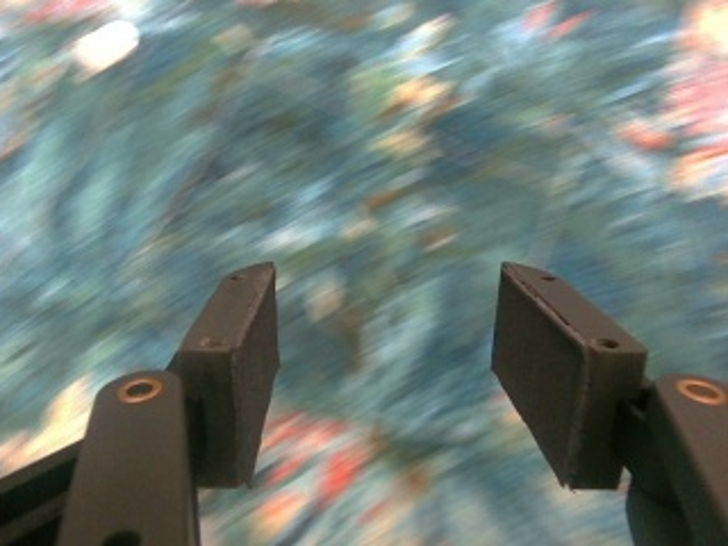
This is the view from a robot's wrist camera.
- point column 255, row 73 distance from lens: 191 mm
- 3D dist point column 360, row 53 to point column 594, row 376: 164 mm
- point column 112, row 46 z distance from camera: 189 mm
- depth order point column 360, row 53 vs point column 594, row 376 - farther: point column 360, row 53
